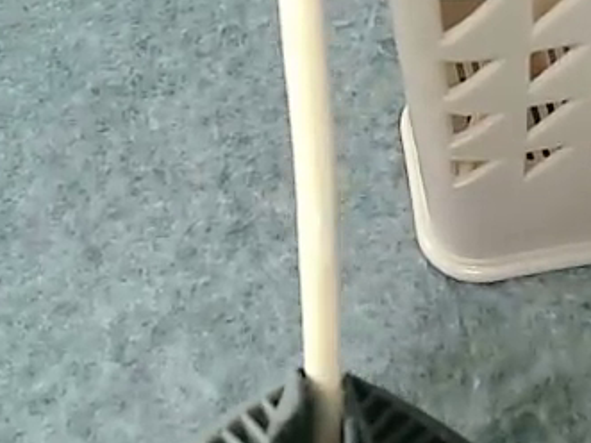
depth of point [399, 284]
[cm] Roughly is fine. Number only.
22

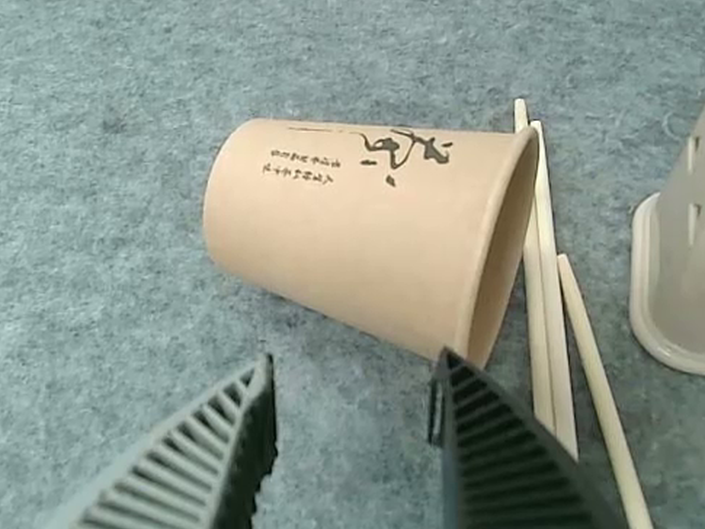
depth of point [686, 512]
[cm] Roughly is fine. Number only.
19

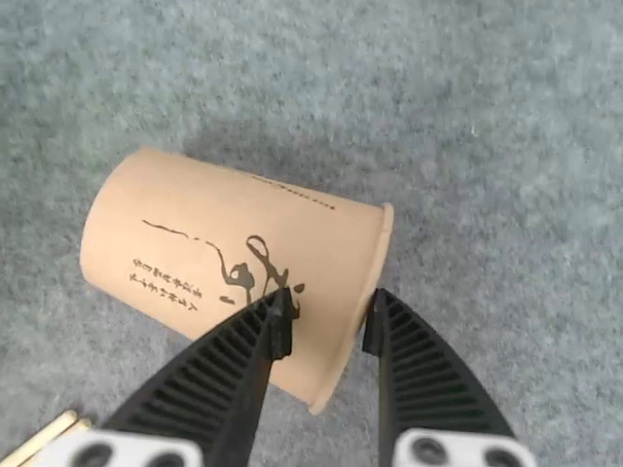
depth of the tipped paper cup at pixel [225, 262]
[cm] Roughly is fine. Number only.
14

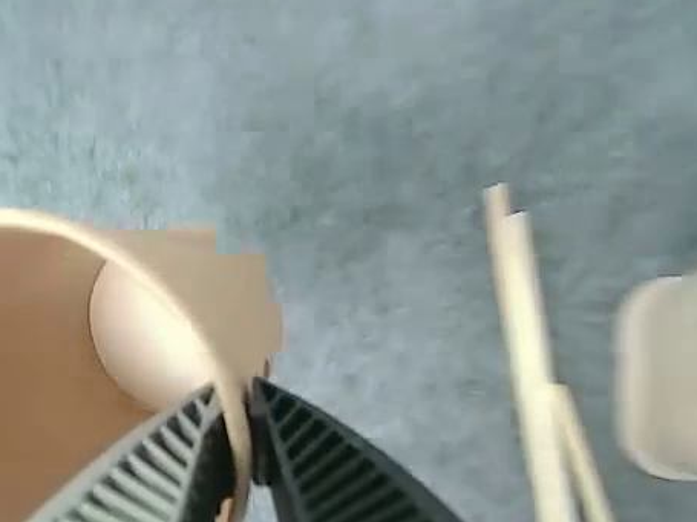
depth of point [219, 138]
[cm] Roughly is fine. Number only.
29

